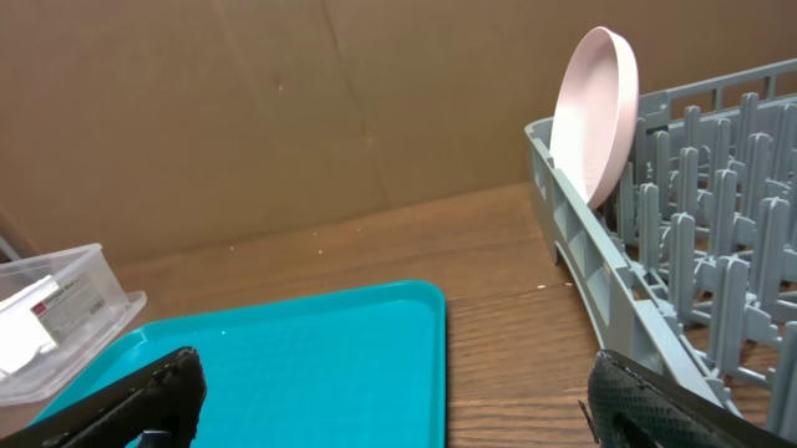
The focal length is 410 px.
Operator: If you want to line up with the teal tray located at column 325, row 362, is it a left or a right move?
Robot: Left, that's it.
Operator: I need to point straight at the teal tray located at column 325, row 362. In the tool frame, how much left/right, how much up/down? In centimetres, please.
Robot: Go 6.6 cm left and 20.4 cm down.
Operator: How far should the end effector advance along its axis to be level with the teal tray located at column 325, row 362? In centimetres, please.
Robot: About 21.6 cm.
